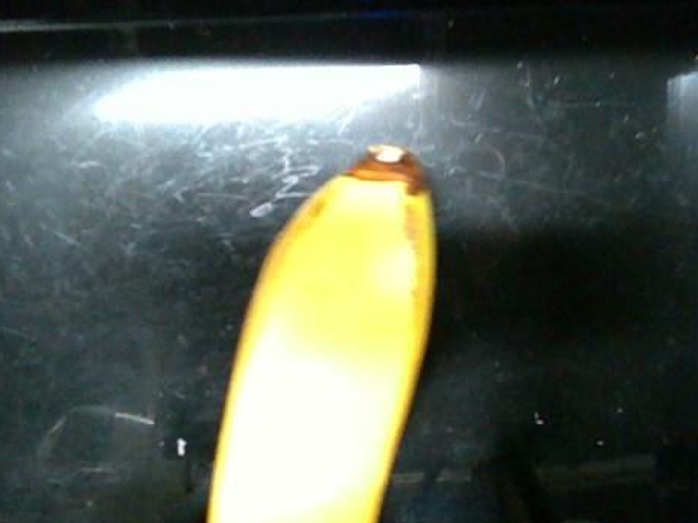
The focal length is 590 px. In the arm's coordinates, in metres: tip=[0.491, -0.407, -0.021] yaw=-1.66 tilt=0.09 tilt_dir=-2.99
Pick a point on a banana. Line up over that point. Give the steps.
Banana: at (333, 376)
Going straight down, the gripper lands at: (375, 483)
Error right in the picture ~ -0.003 m
Error up in the picture ~ 0.050 m
Picture right, in the arm's axes = (cos(yaw), sin(yaw)) = (cos(-1.66), sin(-1.66)) = (-0.089, -0.996)
Picture up, in the arm's axes = (-sin(yaw), cos(yaw)) = (0.996, -0.089)
Move = error right * picture right + error up * picture up = -0.003 * (-0.089, -0.996) + 0.050 * (0.996, -0.089) = (0.050, -0.001) m
Target = tip + move = (0.491, -0.407) + (0.050, -0.001) = (0.541, -0.408) m
Length of the move = sqrt(0.050**2 + (-0.001)**2) = 0.050 m
Already lined up (within 0.02 m)? 0.050 >= 0.02, so no
